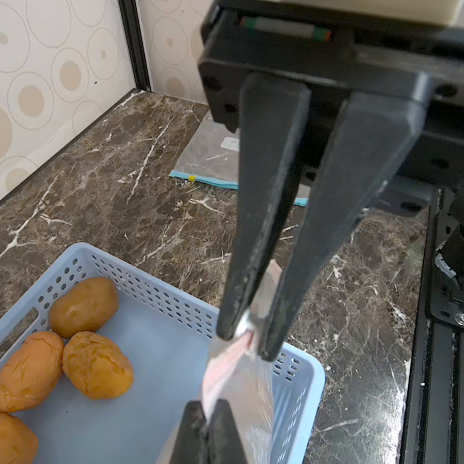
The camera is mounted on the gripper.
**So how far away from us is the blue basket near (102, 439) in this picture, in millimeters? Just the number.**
363

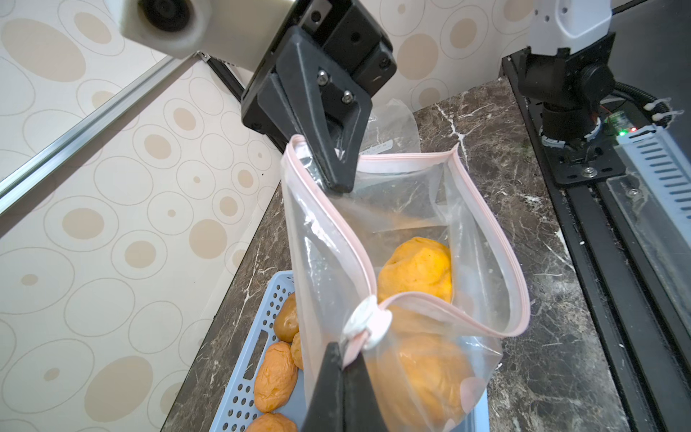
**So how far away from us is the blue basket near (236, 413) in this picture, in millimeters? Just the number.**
354

